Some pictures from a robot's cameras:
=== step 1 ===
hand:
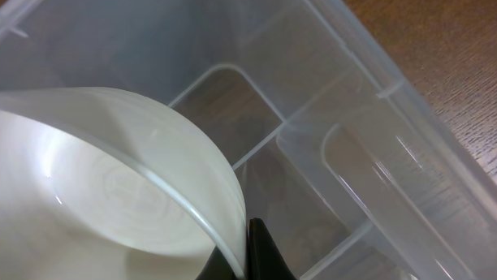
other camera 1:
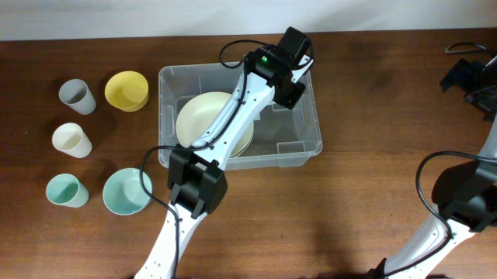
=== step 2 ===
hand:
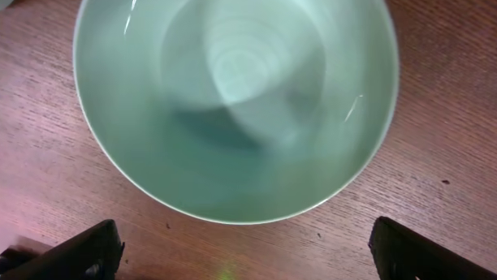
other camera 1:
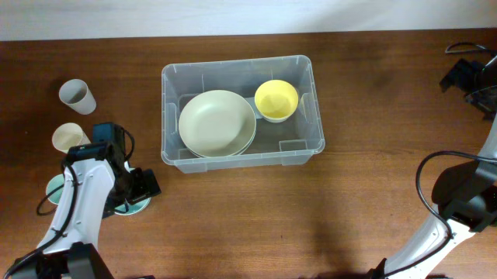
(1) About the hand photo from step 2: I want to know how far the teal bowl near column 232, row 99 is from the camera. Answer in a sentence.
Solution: The distance from the camera to the teal bowl near column 232, row 99 is 14.7 cm.
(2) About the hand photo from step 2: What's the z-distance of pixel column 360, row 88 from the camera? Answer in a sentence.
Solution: Relative to the camera, pixel column 360, row 88 sits at a depth of 11.4 cm.
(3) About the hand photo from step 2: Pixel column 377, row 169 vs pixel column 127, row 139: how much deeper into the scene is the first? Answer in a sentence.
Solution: With pixel column 127, row 139 set to zero depth, pixel column 377, row 169 sits at 3.8 cm.
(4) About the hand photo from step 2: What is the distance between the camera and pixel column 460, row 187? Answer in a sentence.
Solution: Pixel column 460, row 187 appears at a camera distance of 16.1 cm.
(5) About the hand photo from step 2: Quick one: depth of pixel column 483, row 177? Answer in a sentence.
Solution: The distance from the camera to pixel column 483, row 177 comes out to 15.6 cm.
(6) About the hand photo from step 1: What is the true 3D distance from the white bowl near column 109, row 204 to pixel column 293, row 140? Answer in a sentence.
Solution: The direct distance between the white bowl near column 109, row 204 and pixel column 293, row 140 works out to 13.3 cm.
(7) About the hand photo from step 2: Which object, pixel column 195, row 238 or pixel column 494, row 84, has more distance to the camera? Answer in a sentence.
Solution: Given pixel column 195, row 238 and pixel column 494, row 84, the farther one from the lens is pixel column 195, row 238.
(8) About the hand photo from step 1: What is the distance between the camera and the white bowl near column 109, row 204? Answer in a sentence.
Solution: The range from the camera to the white bowl near column 109, row 204 is 13.0 cm.
